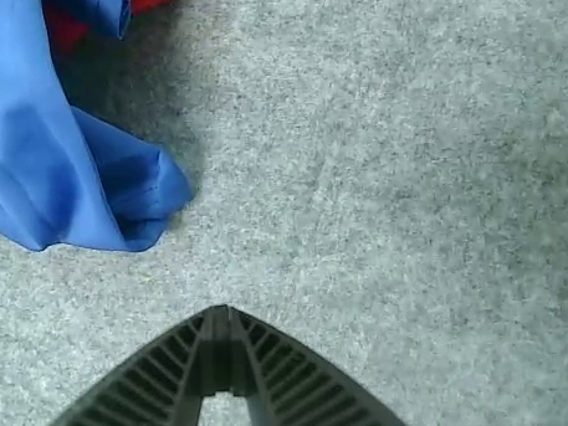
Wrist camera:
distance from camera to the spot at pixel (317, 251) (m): 0.28
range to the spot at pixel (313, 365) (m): 0.11
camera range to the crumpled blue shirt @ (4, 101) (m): 0.22
